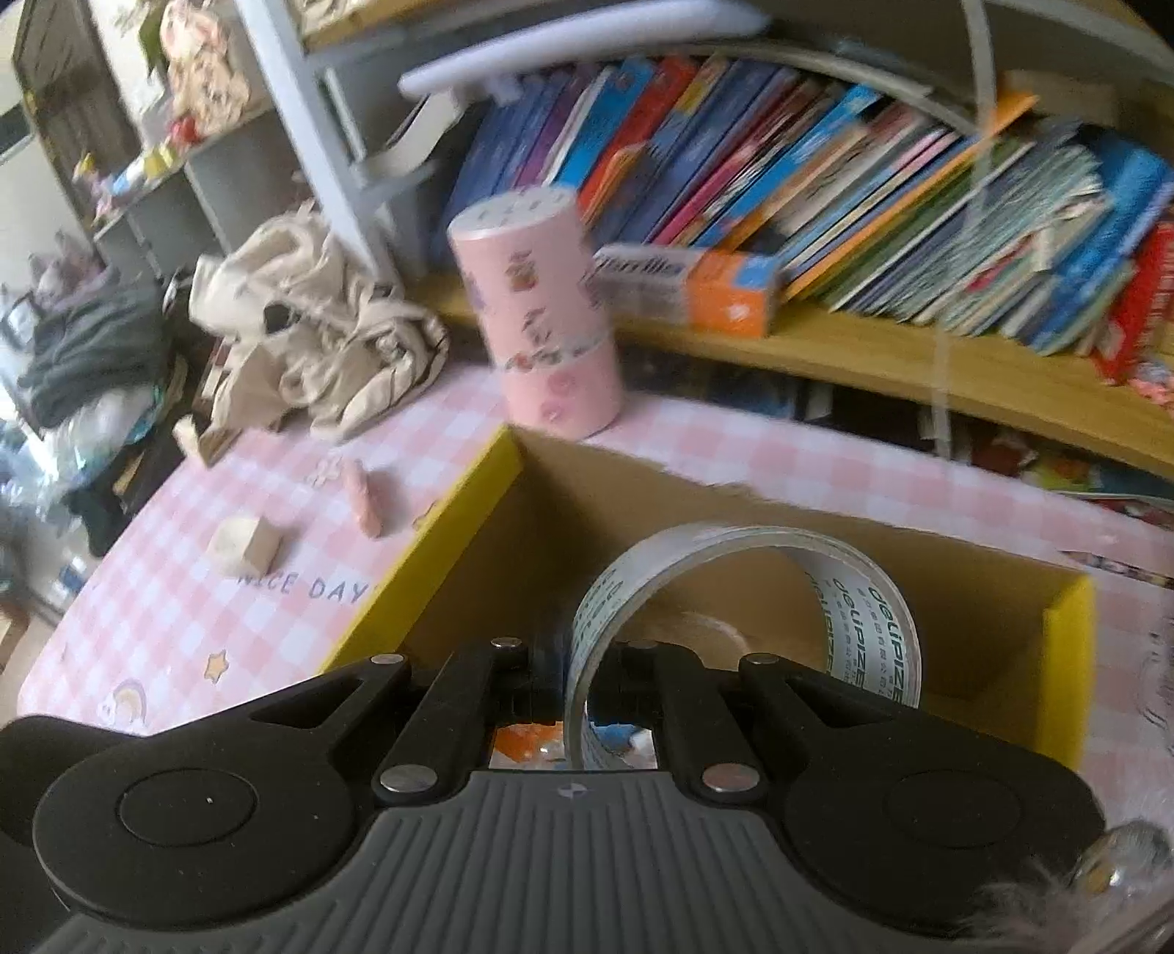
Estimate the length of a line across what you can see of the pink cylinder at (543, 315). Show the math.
Physical size ≈ 7.6 cm
Edge pixels: (482, 333), (596, 300)
Size in the image = √((596 − 482)² + (333 − 300)²) = 119 px
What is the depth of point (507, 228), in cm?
28.1
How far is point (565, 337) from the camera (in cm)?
33.3
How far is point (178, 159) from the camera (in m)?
0.570
